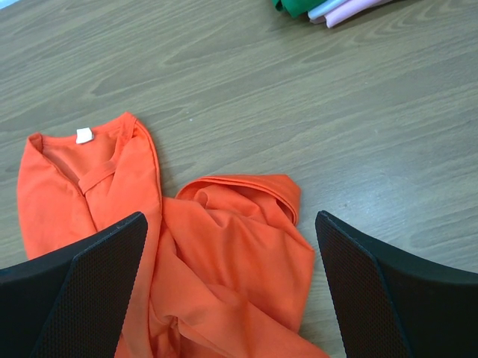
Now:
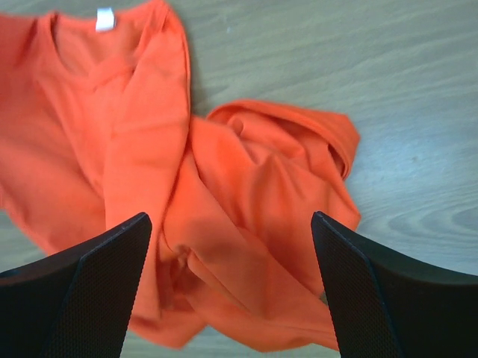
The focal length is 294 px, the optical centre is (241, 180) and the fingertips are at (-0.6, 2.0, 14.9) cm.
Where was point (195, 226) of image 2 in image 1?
[177, 296]
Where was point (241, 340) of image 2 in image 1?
out of view
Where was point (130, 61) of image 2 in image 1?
[109, 167]
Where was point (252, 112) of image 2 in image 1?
[213, 184]
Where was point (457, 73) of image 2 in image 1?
[364, 138]
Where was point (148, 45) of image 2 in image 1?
[122, 152]
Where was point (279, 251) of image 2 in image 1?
[255, 297]
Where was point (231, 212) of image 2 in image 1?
[210, 273]
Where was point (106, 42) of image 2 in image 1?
[87, 153]
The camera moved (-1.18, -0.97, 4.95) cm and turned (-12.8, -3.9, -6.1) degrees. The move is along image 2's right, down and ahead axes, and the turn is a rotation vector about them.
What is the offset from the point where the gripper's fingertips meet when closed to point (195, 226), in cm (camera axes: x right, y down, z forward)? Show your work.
Same point in image 1: (177, 296)
Lens distortion: small
Without the rotation = (177, 296) rotated by (12.8, 3.9, 6.1) degrees = (193, 219)
Parallax in y = 219 - 226 = -7 px, too small to triangulate
Depth ≈ 18.5 cm
Right of the camera = (x - centre x) × depth / focal length = (195 - 241) × 18.5 / 294 = -2.9 cm
Down from the camera = (y - centre y) × depth / focal length = (226 - 180) × 18.5 / 294 = 2.9 cm
Offset = (right, down, depth) - fingertips = (-2.9, 2.9, 18.5) - (-0.6, 2.0, 14.9) = (-2.3, 0.9, 3.6) cm
Between the fingers? no
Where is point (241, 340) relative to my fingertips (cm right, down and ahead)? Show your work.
Same point in image 1: out of view, so can't triangulate
Depth ≈ 19.3 cm
Right of the camera = (x - centre x) × depth / focal length = (241 - 241) × 19.3 / 294 = 0.0 cm
Down from the camera = (y - centre y) × depth / focal length = (340 - 180) × 19.3 / 294 = 10.5 cm
Offset = (right, down, depth) - fingertips = (0.0, 10.5, 19.3) - (-0.6, 2.0, 14.9) = (0.6, 8.5, 4.4) cm
Between the fingers? no
